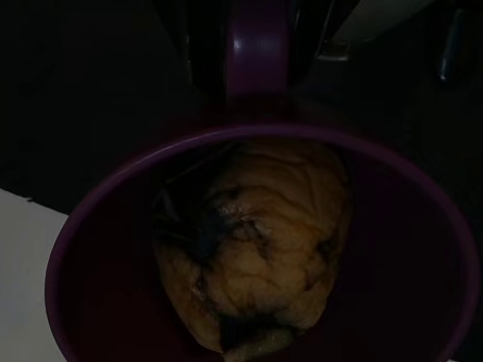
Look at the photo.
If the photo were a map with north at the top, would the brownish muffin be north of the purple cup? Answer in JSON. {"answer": "yes"}
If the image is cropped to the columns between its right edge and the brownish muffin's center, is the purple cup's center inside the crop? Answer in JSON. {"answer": "yes"}
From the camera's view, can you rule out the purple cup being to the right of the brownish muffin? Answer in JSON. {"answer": "no"}
